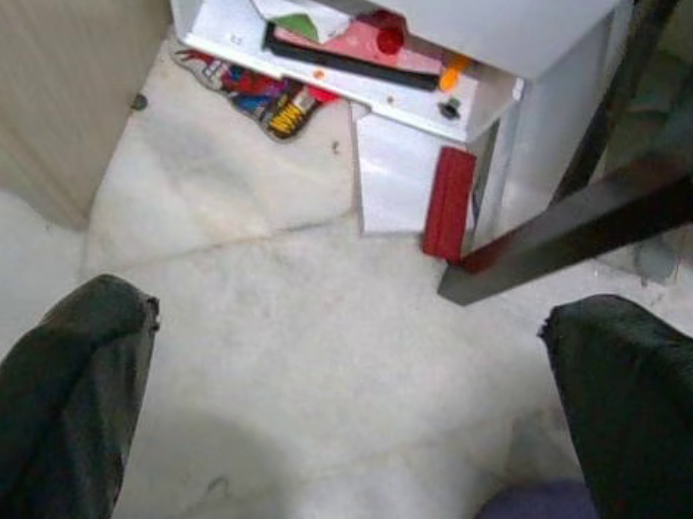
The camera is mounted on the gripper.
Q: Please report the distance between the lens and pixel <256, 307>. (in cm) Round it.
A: 69 cm
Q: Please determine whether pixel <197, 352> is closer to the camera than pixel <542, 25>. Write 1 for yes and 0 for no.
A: 0
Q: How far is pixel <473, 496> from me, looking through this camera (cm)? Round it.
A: 69 cm
